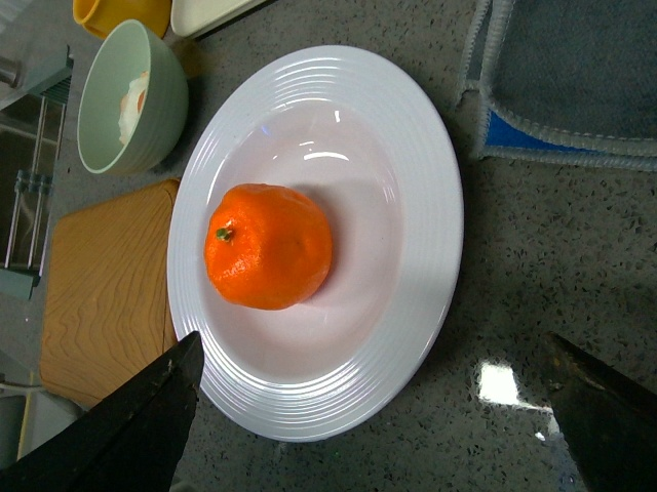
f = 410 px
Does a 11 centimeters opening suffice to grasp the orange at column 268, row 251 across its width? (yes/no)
Yes
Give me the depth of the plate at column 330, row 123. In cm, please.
About 23.7 centimeters
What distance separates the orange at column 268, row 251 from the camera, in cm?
About 20.1 centimeters
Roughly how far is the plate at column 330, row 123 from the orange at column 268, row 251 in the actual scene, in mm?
About 88 millimeters
